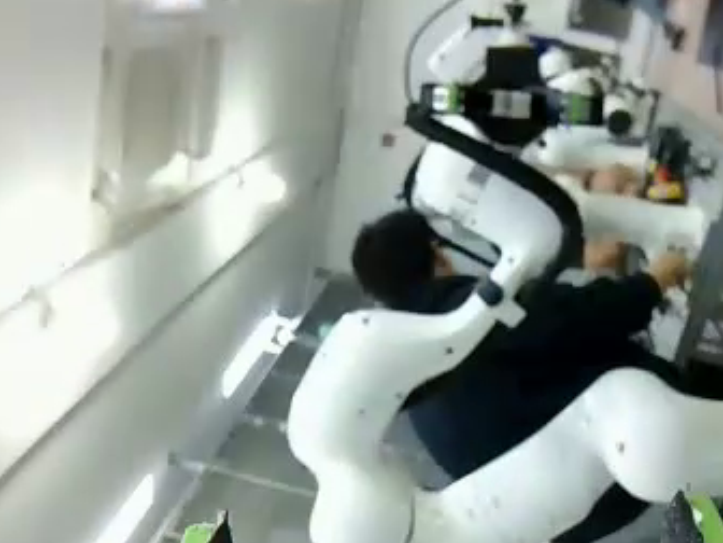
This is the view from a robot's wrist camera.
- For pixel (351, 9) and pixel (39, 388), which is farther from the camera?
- pixel (351, 9)
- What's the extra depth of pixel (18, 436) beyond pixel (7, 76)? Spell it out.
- thirty-six centimetres
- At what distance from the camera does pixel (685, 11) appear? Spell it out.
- two hundred twenty-four centimetres
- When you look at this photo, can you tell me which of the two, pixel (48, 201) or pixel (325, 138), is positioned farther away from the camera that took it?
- pixel (325, 138)
